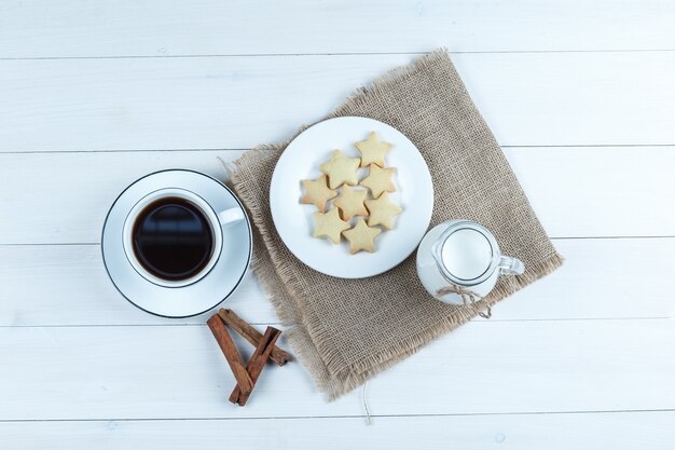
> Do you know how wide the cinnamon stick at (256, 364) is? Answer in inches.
0.6
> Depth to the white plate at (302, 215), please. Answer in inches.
41.1
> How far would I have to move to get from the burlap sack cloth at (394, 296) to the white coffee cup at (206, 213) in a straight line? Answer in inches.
8.5
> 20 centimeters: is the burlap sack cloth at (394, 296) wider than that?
Yes
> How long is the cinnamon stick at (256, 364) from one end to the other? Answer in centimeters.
8.6
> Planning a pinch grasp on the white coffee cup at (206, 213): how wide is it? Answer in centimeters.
9.4
